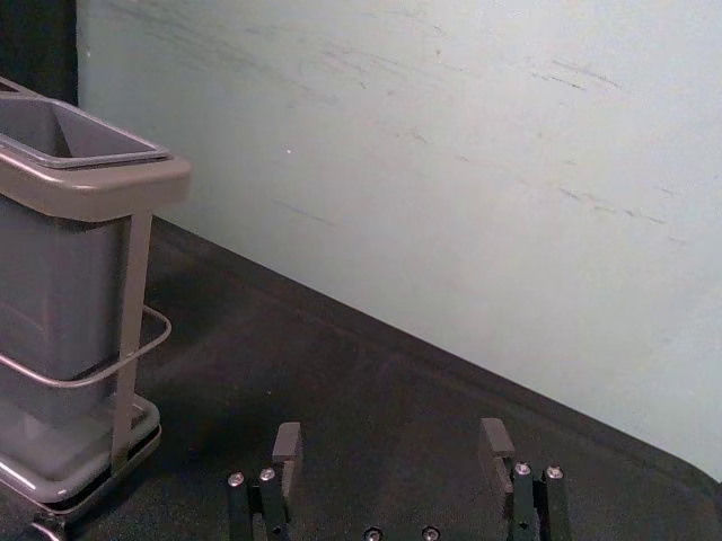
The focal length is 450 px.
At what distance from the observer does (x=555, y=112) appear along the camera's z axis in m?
0.579

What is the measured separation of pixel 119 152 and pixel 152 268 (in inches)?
9.22

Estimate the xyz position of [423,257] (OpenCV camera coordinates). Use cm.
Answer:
(10.1, -2.2, 70.8)

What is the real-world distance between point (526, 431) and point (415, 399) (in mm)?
95

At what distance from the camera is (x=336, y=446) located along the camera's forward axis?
0.289 metres

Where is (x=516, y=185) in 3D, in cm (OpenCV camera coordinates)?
(22.0, -12.2, 62.6)

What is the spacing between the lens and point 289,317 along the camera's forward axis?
0.389 metres

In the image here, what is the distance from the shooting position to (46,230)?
0.473 ft

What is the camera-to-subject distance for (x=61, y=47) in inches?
28.72

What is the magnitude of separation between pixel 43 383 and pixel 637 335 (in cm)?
71.0

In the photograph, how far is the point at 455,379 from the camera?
1.260 ft

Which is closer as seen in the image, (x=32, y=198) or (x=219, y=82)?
(x=32, y=198)

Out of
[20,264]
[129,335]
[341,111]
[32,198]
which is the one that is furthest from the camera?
[341,111]

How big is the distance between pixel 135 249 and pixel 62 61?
79.6cm

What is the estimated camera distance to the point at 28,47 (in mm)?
716

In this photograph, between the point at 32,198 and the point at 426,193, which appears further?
the point at 426,193

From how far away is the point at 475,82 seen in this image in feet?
1.959

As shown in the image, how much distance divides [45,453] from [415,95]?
583 millimetres

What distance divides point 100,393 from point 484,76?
0.581 m

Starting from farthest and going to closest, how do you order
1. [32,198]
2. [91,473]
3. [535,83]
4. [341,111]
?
1. [341,111]
2. [535,83]
3. [91,473]
4. [32,198]

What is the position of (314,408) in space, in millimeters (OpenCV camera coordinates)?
(-32, 96, 310)

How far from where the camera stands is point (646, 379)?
25.97 inches

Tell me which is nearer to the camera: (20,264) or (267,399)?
(20,264)
